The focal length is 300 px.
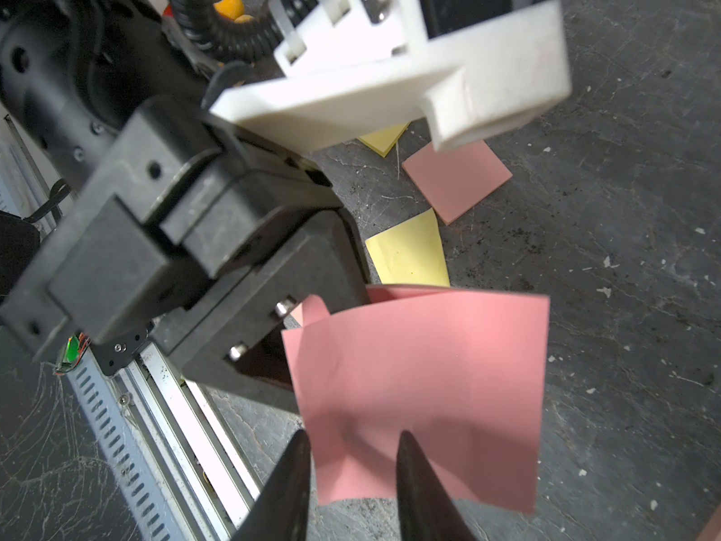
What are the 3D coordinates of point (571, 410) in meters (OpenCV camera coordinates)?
(0.180, 0.111, 0.261)

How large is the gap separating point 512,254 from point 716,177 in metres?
0.178

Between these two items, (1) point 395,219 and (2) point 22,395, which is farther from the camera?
(2) point 22,395

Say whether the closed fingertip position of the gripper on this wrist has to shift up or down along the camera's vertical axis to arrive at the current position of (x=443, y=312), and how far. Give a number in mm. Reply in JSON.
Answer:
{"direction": "up", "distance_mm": 39}

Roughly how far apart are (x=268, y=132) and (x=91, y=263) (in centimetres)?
5.1

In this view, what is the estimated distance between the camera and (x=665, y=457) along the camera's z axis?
24.6 cm

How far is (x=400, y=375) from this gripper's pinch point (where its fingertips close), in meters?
0.024

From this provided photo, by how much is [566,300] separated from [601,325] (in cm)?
3.3

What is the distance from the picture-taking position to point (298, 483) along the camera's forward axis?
0.075m

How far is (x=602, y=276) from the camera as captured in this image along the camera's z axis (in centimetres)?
27.2

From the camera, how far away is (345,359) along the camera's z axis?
96 mm

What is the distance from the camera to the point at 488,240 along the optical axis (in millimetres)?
293

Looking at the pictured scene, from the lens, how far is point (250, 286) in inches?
3.32

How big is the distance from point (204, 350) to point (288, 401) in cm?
3.3

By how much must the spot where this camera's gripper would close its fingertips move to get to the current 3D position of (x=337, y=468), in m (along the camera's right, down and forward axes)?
(-0.008, 0.015, 0.013)

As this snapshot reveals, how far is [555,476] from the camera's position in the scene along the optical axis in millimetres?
256

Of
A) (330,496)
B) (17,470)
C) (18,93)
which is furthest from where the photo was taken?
(17,470)

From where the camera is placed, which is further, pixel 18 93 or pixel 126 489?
pixel 126 489

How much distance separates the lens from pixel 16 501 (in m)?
0.333

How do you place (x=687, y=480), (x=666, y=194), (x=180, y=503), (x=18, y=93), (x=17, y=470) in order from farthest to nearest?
(x=17, y=470) > (x=180, y=503) > (x=666, y=194) > (x=687, y=480) > (x=18, y=93)

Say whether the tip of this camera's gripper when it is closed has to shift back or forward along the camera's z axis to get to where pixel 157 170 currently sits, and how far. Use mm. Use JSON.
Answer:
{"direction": "back", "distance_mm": 38}

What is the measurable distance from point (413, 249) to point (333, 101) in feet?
0.761

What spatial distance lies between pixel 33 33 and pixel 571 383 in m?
0.357

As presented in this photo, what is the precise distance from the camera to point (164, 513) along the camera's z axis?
304 mm

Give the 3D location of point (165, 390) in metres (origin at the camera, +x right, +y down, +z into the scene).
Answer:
(-0.212, 0.121, 0.325)

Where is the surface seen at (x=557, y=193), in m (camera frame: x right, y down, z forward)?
(0.185, -0.068, 0.289)

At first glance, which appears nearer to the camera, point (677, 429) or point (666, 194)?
point (677, 429)
